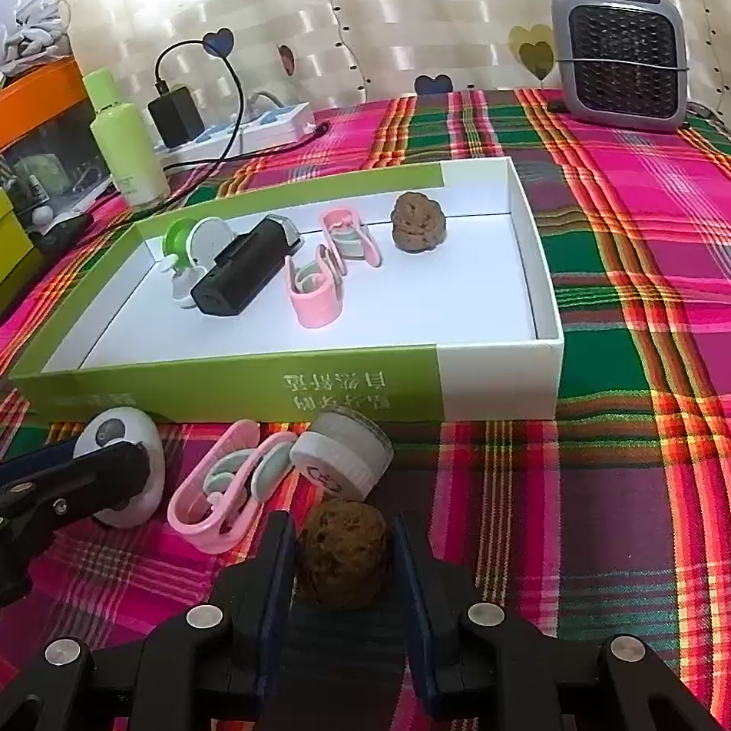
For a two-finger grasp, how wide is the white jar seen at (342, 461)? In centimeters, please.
~2.6 cm

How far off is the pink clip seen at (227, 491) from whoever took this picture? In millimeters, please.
~141 mm

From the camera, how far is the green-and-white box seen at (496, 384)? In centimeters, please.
~13.7 cm

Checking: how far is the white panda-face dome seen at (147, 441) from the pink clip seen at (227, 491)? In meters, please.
~0.042 m

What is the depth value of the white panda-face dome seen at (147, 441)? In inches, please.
~6.3 in

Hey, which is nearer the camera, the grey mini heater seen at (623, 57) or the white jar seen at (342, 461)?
the white jar

